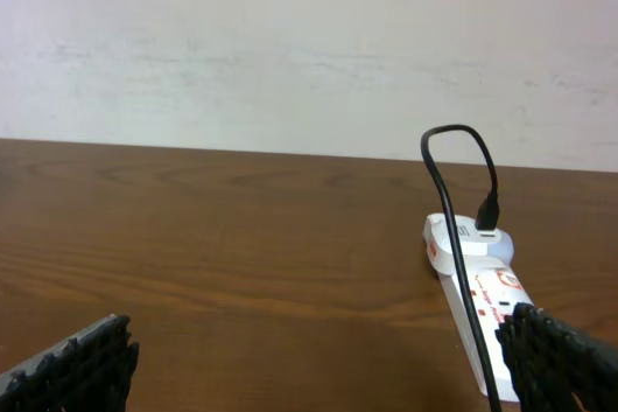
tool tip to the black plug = 29cm
